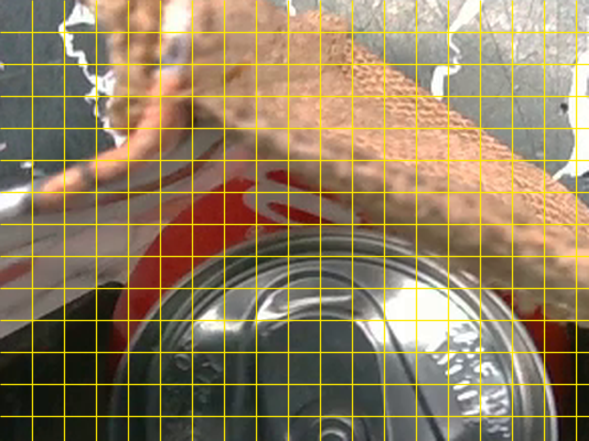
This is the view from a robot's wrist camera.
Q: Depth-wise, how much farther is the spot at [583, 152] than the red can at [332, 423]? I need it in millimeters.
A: 102 mm.
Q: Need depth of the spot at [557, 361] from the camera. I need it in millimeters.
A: 113 mm.
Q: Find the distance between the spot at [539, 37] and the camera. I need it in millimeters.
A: 194 mm.
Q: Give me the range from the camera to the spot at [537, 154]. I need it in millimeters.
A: 200 mm.
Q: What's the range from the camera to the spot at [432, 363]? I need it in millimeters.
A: 98 mm.
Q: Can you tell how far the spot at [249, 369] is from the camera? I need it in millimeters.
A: 98 mm.
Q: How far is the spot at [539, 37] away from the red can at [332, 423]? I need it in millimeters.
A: 133 mm.
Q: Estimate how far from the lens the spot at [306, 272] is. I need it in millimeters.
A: 98 mm.
